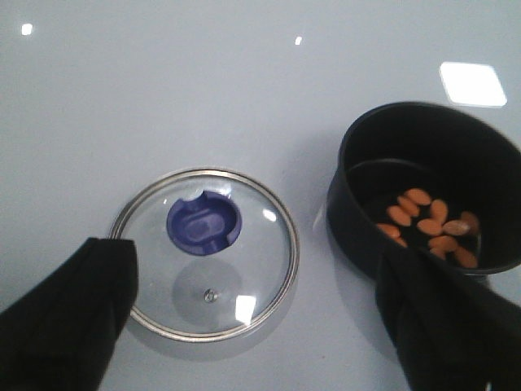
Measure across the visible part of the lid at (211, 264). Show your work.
Physical size ≈ 16.9 cm
Edge pixels: (187, 170), (230, 337)
Size in the image = √((230 − 187)² + (337 − 170)²) = 172 px
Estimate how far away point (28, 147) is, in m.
0.418
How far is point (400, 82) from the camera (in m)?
0.515
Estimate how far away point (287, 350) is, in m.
0.331
